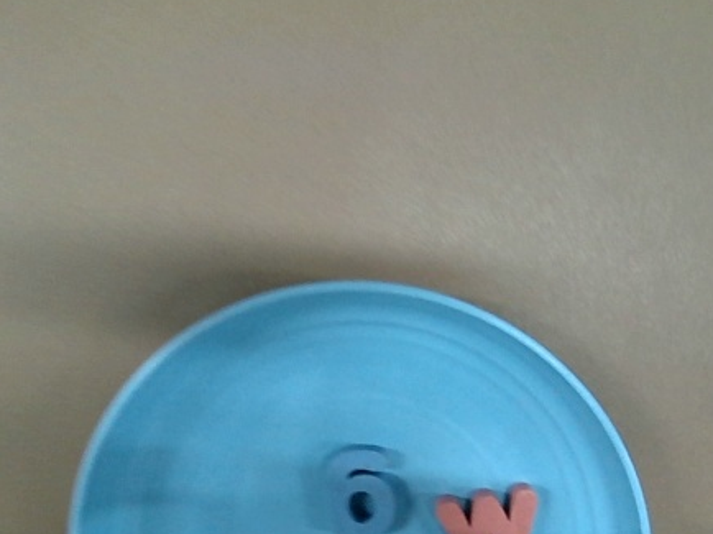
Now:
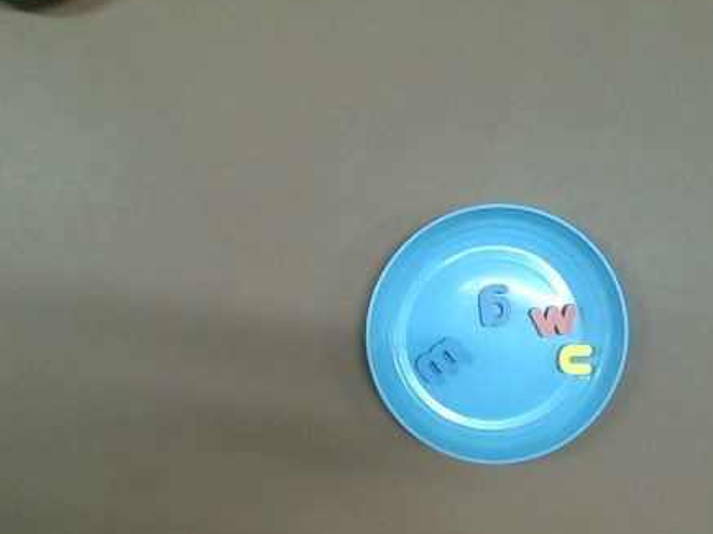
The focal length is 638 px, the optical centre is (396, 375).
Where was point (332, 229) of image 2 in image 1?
[10, 329]
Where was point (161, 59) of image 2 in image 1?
out of view
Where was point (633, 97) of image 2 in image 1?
[653, 26]
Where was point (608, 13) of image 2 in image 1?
out of view
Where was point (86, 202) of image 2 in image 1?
out of view
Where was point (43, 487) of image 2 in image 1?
out of view
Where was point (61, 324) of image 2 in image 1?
out of view
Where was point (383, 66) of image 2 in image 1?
out of view
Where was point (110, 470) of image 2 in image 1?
out of view
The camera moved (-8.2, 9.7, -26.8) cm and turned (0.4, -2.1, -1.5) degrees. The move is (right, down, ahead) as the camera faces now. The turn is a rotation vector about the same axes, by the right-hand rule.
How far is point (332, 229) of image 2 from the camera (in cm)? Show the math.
Same point in image 1: (10, 329)
Lens distortion: small
Without the rotation = (10, 329) rotated by (-0.4, 2.1, 1.5) degrees = (43, 325)
Disparity in x = 43 - 332 = -289 px
Pixels from centre = 43 - 396 = -353 px
Depth = (focal length * move right - pixels from centre * move ahead) / disparity = (638 * (-8.2) - (-353) * (-26.8)) / (-289) = (-5231.6 - 9460.4) / (-289) = -14692 / (-289) = 50.8 cm
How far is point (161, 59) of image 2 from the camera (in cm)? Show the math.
Same point in image 1: out of view, so can't triangulate
Estimated depth: about 49.7 cm
